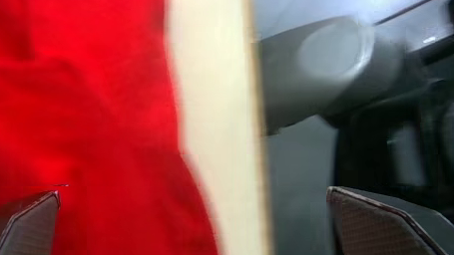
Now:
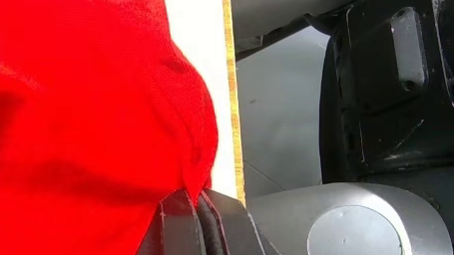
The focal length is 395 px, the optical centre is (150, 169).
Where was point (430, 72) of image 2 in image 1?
[425, 178]
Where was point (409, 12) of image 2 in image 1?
[406, 126]
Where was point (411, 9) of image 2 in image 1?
[408, 123]
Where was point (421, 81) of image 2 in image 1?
[418, 186]
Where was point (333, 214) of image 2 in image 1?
out of view
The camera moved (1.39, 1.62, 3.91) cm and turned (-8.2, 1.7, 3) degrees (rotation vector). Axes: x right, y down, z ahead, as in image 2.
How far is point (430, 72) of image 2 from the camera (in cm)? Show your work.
Same point in image 1: (425, 178)
Lens distortion: too large to triangulate
Estimated depth ≈ 22.9 cm
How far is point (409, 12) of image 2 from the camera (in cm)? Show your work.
Same point in image 1: (406, 126)
Lens distortion: too large to triangulate
Estimated depth ≈ 24.0 cm
